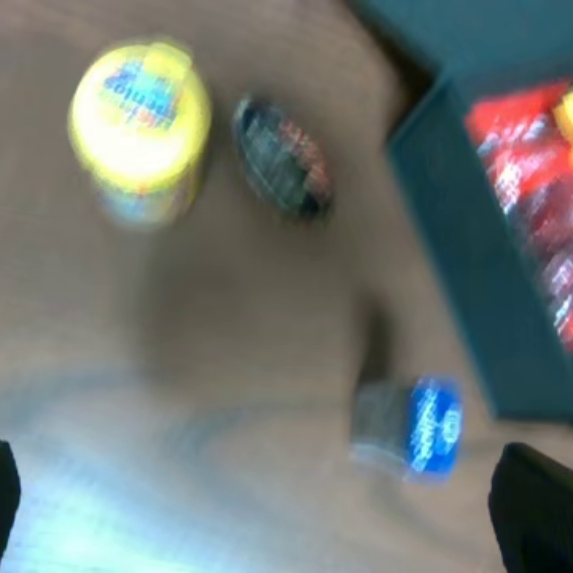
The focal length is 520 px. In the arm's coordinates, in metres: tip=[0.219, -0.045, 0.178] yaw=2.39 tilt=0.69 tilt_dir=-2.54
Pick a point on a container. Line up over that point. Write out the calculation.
Container: at (492, 46)
Going straight down, the gripper lands at: (186, 425)
Gap right in the picture ≈ 0.148 m
Gap up in the picture ≈ 0.196 m
Picture right, in the arm's axes = (cos(yaw), sin(yaw)) = (cos(2.39), sin(2.39)) = (-0.731, 0.683)
Picture up, in the arm's axes = (-sin(yaw), cos(yaw)) = (-0.683, -0.731)
Move = gap right * picture right + gap up * picture up = 0.148 * (-0.731, 0.683) + 0.196 * (-0.683, -0.731) = (-0.242, -0.042) m
Target = tip + move = (0.219, -0.045) + (-0.242, -0.042) = (-0.023, -0.087) m
Length of the move = sqrt((-0.242)^2 + (-0.042)^2) = 0.246 m
Lined up already (within 0.02 m)? 0.246 >= 0.02, so no
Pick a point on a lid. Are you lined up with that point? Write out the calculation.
Lid: at (139, 109)
Going straight down, the gripper lands at: (186, 425)
Gap right in the picture ≈ -0.029 m
Gap up in the picture ≈ 0.128 m
Picture right, in the arm's axes = (cos(yaw), sin(yaw)) = (cos(2.39), sin(2.39)) = (-0.731, 0.683)
Picture up, in the arm's axes = (-sin(yaw), cos(yaw)) = (-0.683, -0.731)
Move = gap right * picture right + gap up * picture up = -0.029 * (-0.731, 0.683) + 0.128 * (-0.683, -0.731) = (-0.066, -0.113) m
Target = tip + move = (0.219, -0.045) + (-0.066, -0.113) = (0.153, -0.158) m
Length of the move = sqrt((-0.066)^2 + (-0.113)^2) = 0.131 m
Lined up (within 0.02 m)? 0.131 >= 0.02, so no
